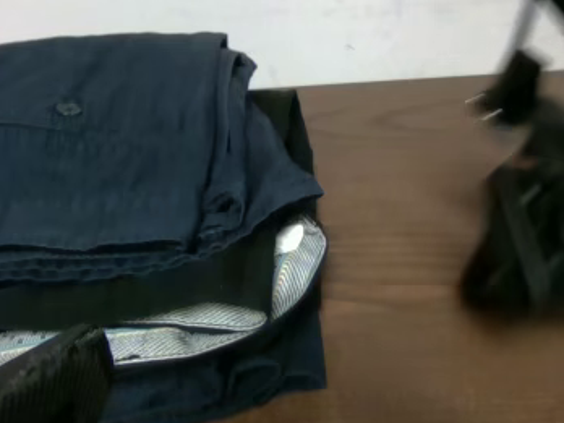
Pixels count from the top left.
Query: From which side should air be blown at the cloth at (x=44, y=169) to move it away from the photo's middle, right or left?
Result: right
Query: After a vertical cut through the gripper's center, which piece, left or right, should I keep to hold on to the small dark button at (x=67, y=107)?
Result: left
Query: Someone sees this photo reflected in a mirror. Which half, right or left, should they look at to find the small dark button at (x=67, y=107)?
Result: right
